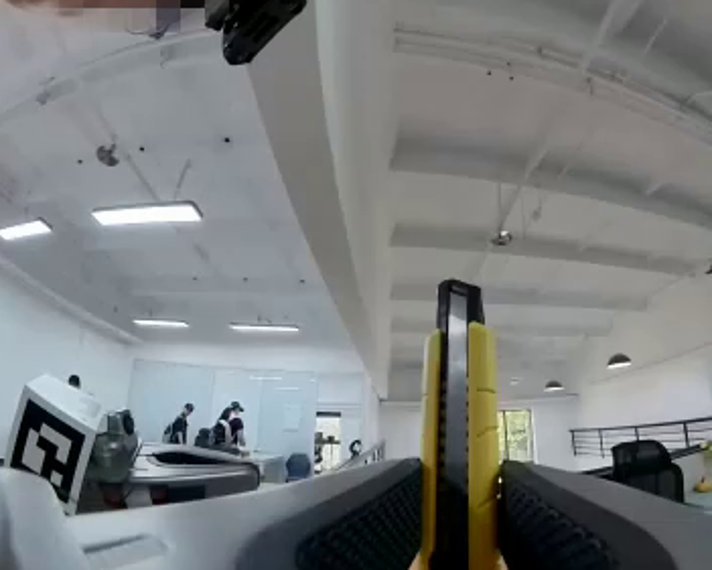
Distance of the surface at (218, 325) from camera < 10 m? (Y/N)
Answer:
Y
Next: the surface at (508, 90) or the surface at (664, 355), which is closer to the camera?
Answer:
The surface at (508, 90) is the nearer one.
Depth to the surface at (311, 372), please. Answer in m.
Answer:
The depth is 5.99 m.
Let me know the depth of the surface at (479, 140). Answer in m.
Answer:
2.50 m, roughly.
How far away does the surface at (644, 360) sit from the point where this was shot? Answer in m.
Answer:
About 3.99 m.
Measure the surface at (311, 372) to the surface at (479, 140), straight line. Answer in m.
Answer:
I get 4.97 m.
